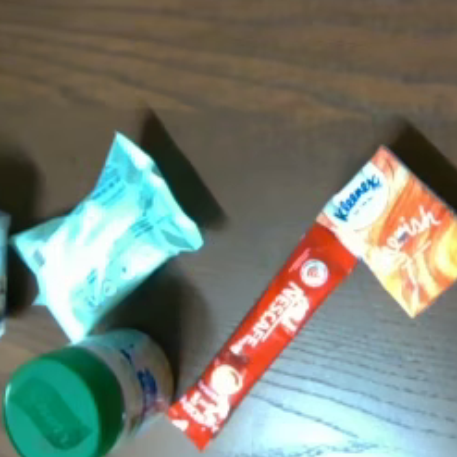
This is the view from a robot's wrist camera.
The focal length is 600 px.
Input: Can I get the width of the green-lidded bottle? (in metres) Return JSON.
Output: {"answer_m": 0.059}
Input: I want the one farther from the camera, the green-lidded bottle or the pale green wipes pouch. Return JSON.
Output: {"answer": "pale green wipes pouch"}
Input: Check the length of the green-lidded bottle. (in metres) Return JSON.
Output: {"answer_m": 0.097}
